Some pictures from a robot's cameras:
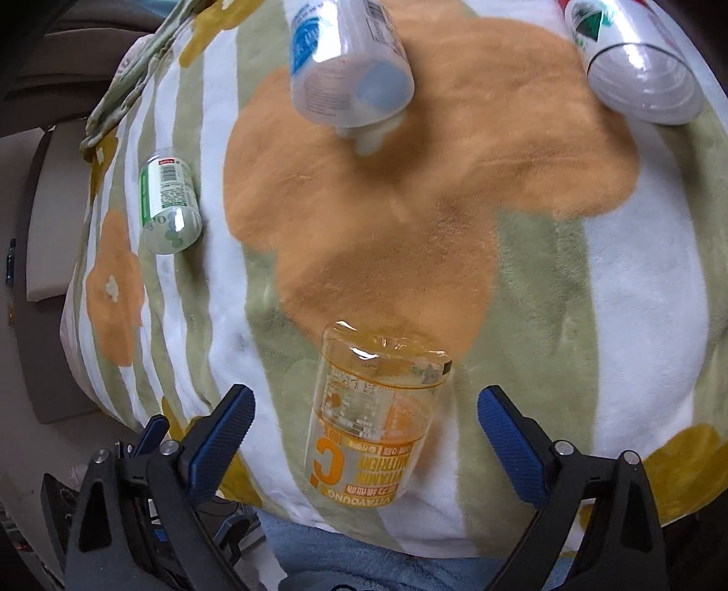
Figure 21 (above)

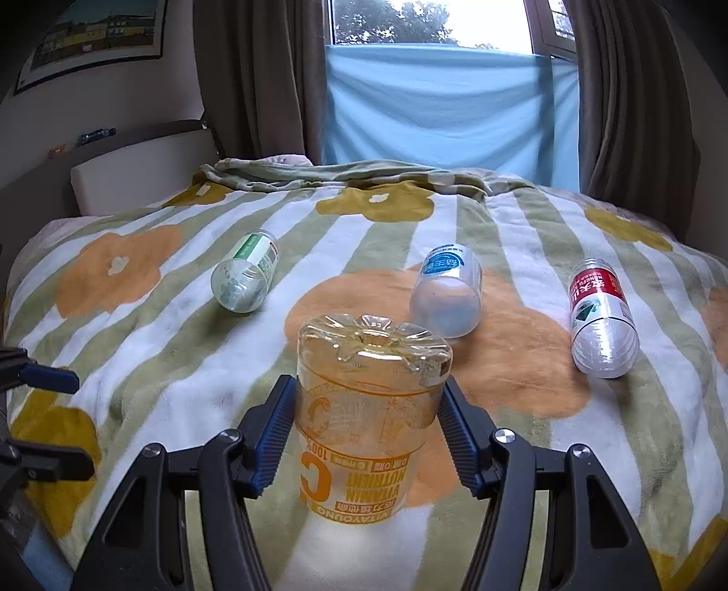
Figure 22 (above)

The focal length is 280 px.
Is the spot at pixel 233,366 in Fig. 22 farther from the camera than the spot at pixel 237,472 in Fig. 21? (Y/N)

N

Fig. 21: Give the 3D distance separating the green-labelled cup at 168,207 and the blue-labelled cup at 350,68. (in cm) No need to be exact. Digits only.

18

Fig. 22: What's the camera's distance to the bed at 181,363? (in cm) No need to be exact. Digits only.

21

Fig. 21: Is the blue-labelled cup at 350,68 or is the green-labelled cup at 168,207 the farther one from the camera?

green-labelled cup

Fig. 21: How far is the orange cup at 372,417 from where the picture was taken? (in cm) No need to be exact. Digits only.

10

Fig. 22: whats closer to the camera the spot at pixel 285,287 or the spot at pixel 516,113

spot at pixel 285,287

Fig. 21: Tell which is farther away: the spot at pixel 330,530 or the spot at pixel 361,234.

spot at pixel 330,530

